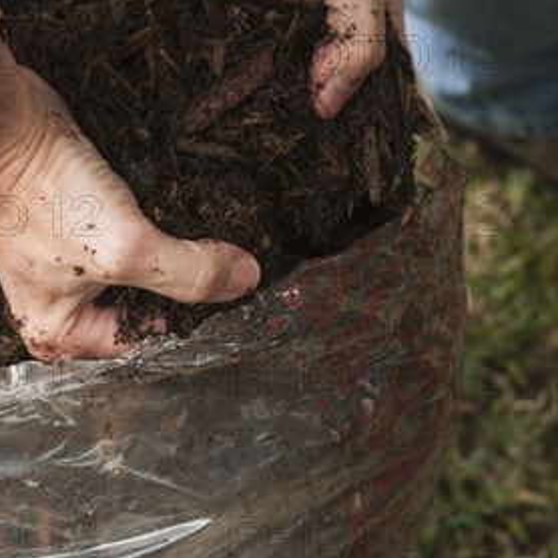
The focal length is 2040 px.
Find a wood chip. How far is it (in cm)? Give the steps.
Location: (229, 93)
Opposite edges: (183, 131), (271, 57)
Size in the image = √((271 - 183)² + (131 - 57)²) = 115 px
Physical size ≈ 5.0 cm
Depth = focal length · physical size / size in the image = 2040 · 5.0 / 115 = 88.7 cm
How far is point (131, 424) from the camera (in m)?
0.862
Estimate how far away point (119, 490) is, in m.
0.866
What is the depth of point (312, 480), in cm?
89.7
